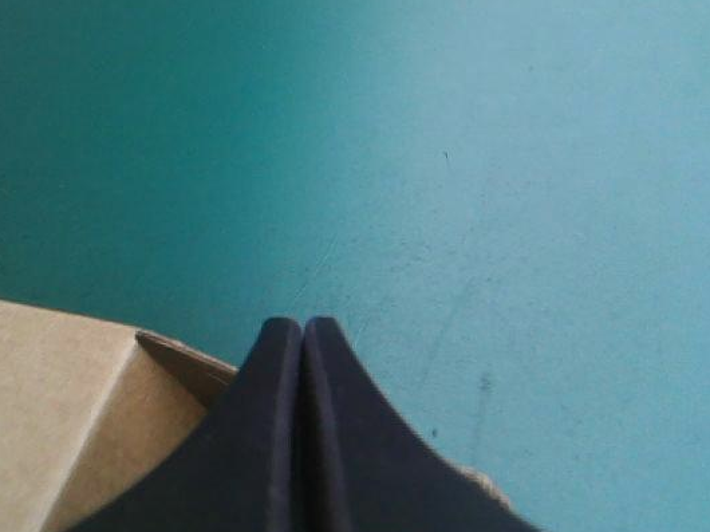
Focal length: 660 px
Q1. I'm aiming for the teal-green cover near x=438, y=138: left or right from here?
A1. right

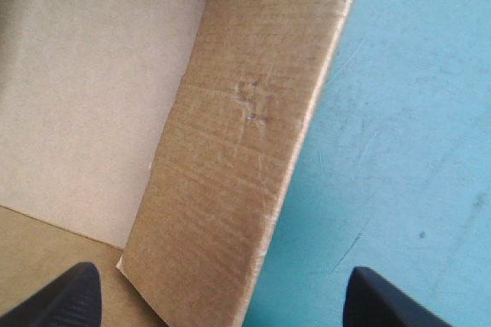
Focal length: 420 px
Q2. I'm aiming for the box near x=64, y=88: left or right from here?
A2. left

